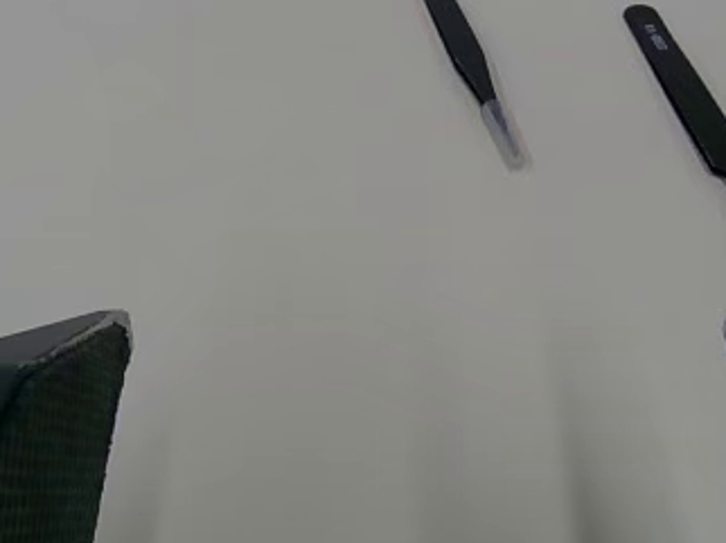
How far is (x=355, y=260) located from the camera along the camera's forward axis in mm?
187

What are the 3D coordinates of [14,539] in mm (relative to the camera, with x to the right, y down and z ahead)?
(-27, 21, 70)

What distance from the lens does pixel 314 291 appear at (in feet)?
0.593

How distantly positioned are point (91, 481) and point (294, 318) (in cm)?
8.8

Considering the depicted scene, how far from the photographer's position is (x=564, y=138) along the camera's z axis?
21.0cm

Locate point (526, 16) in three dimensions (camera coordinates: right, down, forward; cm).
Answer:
(4.5, -7.0, 24.3)

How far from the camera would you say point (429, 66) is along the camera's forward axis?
0.230 m

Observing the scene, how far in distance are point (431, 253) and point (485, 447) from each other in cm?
4.8

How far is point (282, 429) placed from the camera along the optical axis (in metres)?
0.159

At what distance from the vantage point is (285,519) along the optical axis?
147 mm

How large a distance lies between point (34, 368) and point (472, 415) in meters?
0.099

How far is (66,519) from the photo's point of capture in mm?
83

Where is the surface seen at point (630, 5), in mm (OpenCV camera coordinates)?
(74, -74, 243)

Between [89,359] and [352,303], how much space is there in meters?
0.094

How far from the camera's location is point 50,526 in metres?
0.078

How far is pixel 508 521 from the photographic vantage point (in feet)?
0.480
